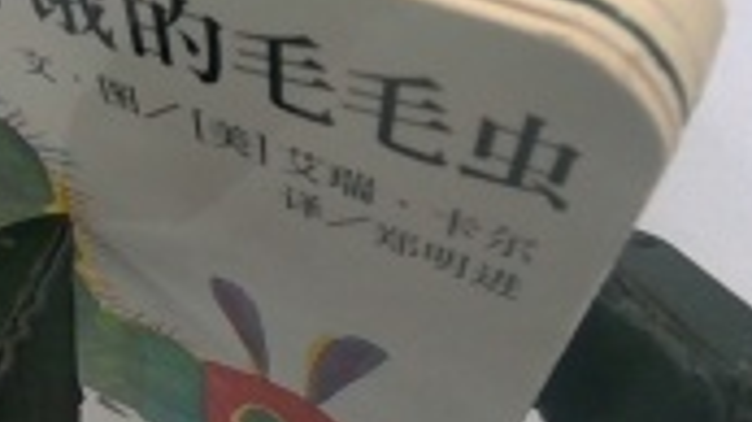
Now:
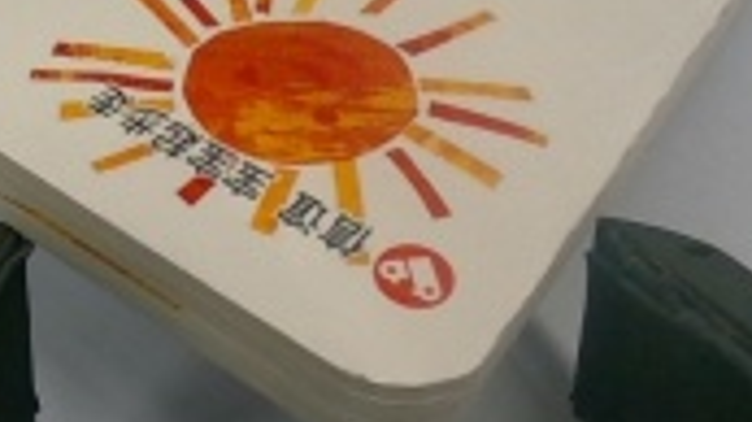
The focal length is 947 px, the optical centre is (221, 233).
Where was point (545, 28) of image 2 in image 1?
out of view
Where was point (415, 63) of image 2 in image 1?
out of view
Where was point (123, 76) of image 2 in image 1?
out of view
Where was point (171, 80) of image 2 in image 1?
out of view
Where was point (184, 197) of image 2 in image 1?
moved
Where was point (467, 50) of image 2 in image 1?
out of view
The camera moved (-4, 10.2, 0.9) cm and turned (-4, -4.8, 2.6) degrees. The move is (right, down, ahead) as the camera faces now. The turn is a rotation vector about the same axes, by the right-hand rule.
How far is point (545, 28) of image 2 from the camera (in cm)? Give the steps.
Same point in image 1: out of view, so can't triangulate
Depth by eye: about 10.3 cm
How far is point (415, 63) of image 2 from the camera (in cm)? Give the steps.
Same point in image 1: out of view, so can't triangulate
Depth by eye: about 9.9 cm
